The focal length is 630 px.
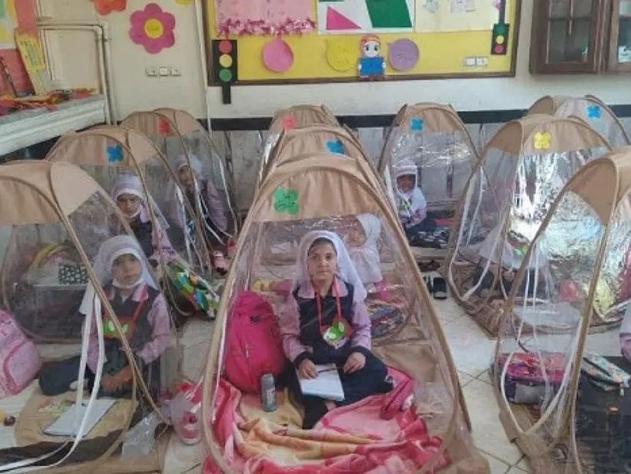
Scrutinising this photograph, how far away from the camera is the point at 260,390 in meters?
2.05

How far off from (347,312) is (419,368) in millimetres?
310

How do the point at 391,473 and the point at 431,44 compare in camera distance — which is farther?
the point at 431,44

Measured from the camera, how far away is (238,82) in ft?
13.2

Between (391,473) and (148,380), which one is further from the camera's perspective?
(148,380)

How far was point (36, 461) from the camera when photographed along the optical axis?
1862 mm

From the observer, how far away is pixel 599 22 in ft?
11.7

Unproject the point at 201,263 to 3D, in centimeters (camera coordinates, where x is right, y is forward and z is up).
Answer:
(-58, 328, -14)

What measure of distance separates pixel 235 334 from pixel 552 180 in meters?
1.61

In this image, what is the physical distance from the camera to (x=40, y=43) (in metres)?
3.82

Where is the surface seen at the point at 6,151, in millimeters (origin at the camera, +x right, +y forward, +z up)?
(-1360, 2870, 379)

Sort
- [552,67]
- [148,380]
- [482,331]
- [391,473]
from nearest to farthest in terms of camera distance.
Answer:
[391,473] → [148,380] → [482,331] → [552,67]

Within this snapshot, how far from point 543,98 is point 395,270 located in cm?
208

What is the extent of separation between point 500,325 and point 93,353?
4.44 feet

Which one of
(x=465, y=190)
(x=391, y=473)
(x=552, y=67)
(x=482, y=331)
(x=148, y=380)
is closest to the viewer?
(x=391, y=473)

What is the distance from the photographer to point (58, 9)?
12.9 feet

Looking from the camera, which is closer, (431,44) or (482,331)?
(482,331)

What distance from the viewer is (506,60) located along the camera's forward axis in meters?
3.95

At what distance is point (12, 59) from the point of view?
3.48 metres

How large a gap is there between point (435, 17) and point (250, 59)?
1.18 meters

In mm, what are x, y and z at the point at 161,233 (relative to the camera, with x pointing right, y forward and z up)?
(-688, 2876, 16)

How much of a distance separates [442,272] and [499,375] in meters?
1.08

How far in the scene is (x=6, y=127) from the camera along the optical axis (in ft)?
9.27
